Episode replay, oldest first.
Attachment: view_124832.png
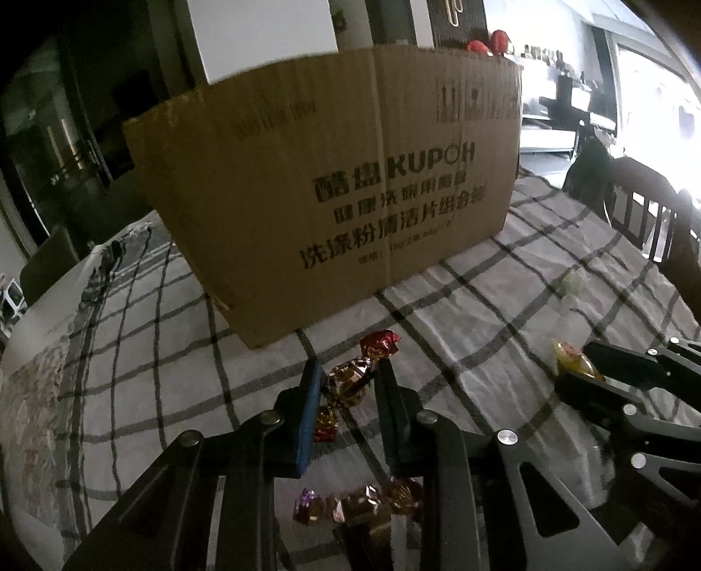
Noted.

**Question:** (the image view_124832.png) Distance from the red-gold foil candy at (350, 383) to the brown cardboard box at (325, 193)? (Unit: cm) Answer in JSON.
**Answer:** {"value_cm": 8.6}

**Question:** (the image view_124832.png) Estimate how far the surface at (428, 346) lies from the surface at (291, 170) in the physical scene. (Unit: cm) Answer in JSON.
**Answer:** {"value_cm": 11.9}

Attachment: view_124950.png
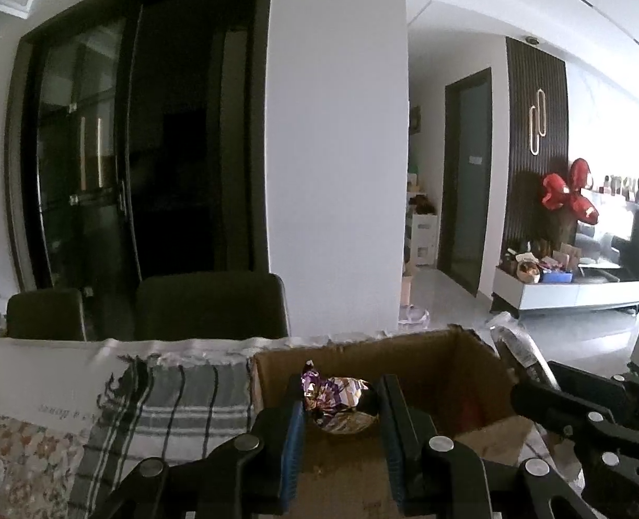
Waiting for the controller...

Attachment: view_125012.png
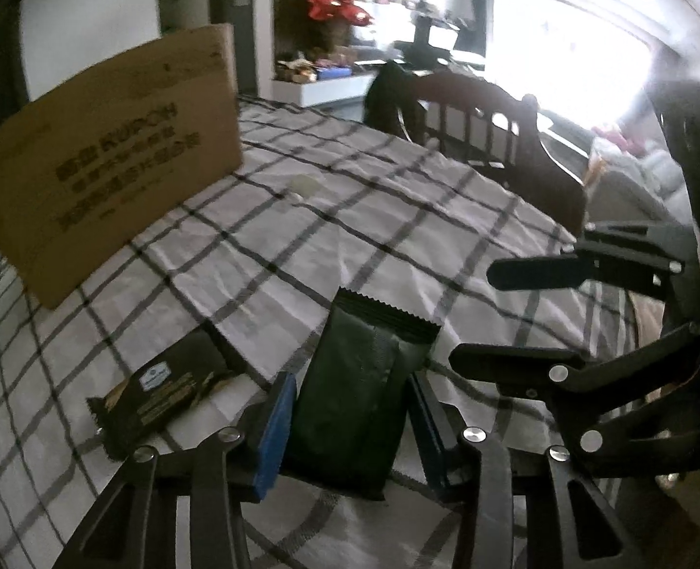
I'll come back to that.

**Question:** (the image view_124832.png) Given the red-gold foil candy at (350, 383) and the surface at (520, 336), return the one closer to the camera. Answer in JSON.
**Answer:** {"value": "red-gold foil candy at (350, 383)"}

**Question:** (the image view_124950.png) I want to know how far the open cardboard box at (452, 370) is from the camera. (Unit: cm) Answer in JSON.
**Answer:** {"value_cm": 34.4}

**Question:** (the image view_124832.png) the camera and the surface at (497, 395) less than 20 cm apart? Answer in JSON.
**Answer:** {"value": true}

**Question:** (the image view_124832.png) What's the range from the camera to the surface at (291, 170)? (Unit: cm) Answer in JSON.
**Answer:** {"value_cm": 10.1}

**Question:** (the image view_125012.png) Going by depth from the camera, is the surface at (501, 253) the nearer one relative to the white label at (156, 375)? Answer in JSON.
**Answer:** {"value": false}

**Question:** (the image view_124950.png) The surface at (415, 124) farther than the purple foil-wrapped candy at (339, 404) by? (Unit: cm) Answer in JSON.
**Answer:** {"value_cm": 379.9}

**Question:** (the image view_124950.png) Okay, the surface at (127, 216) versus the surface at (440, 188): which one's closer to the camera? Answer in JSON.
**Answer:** {"value": "surface at (127, 216)"}

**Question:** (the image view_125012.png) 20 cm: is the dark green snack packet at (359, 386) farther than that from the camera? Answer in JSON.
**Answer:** {"value": false}

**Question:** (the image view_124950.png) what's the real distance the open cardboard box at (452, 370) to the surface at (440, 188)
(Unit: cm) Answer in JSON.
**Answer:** {"value_cm": 339.5}

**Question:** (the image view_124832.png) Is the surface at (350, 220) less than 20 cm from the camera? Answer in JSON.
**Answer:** {"value": true}

